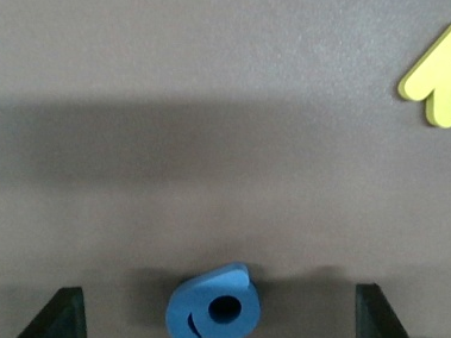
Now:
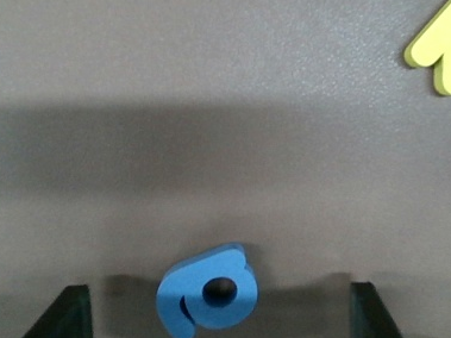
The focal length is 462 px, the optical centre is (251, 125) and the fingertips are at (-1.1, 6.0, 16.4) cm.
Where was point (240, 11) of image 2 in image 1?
[245, 46]
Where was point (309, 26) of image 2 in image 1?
[309, 61]
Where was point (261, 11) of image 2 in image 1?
[263, 46]
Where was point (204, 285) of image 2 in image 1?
[210, 303]
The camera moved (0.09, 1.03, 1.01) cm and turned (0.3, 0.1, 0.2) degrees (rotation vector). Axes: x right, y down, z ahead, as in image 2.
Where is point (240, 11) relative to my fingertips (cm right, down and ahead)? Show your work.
Same point in image 1: (245, 46)
Lens distortion: small
With the camera's turn undone = (245, 46) rotated by (-0.3, -0.1, -0.2) degrees = (244, 49)
Shift in y = 49 - 11 = 38 px
Pixels from centre = 49 - 125 = -76 px
Depth = (focal length * move down - pixels from centre * move ahead) / shift = (462 * 1.03 - (-76) * 1.01) / 38 = (475.86 - (-76.76)) / 38 = 552.62 / 38 = 14.5 cm
Right of the camera = (x - centre x) * depth / focal length = (240 - 251) * 14.5 / 462 = -0.3 cm
Down from the camera = (y - centre y) * depth / focal length = (11 - 125) * 14.5 / 462 = -3.6 cm
From the fingertips = (right, down, depth) - fingertips = (-0.3, -3.6, 14.5) - (-1.1, 6.0, 16.4) = (0.8, -9.6, -1.9) cm
Between the fingers? no
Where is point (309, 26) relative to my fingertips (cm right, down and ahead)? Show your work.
Same point in image 1: (309, 61)
Lens distortion: small
With the camera's turn undone = (309, 61) rotated by (-0.3, -0.1, -0.2) degrees = (308, 63)
Shift in y = 63 - 26 = 37 px
Pixels from centre = 63 - 125 = -62 px
Depth = (focal length * move down - pixels from centre * move ahead) / shift = (462 * 1.03 - (-62) * 1.01) / 37 = (475.86 - (-62.62)) / 37 = 538.48 / 37 = 14.6 cm
Right of the camera = (x - centre x) * depth / focal length = (309 - 251) * 14.6 / 462 = 1.8 cm
Down from the camera = (y - centre y) * depth / focal length = (26 - 125) * 14.6 / 462 = -3.1 cm
From the fingertips = (right, down, depth) - fingertips = (1.8, -3.1, 14.6) - (-1.1, 6.0, 16.4) = (2.9, -9.1, -1.8) cm
Between the fingers? no
